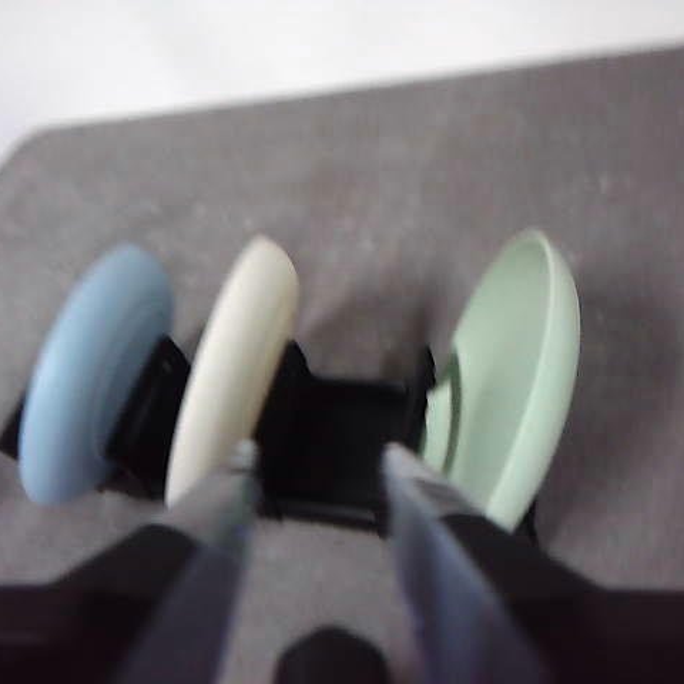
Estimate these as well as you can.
**how far do the fingers have to go forward to get to the blue plate at (116,314)
[cm] Answer in JSON.**
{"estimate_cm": 28.1}

**is the blue plate at (116,314) more right than the gripper fingers
Answer in JSON.**
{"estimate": false}

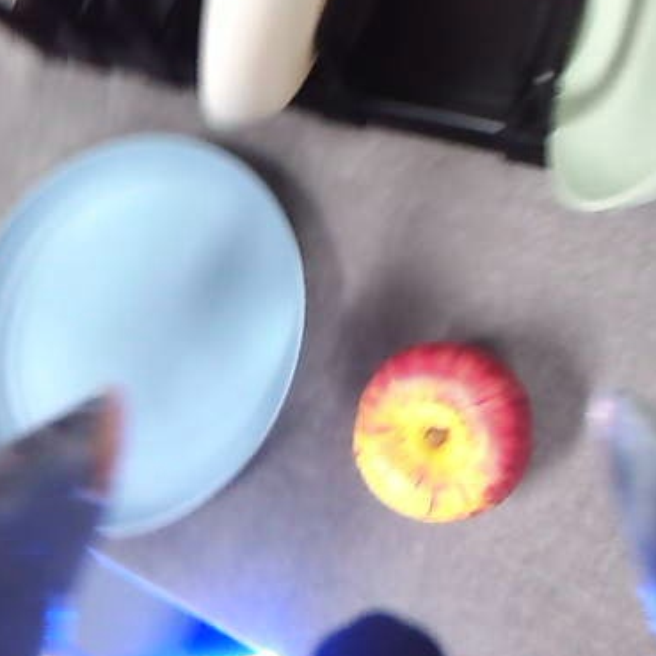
**how far do the fingers have to go forward to get to the blue plate at (144,274)
[cm] Answer in JSON.**
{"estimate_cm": 27.9}

**is the blue plate at (144,274) more right than the gripper fingers
Answer in JSON.**
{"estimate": false}

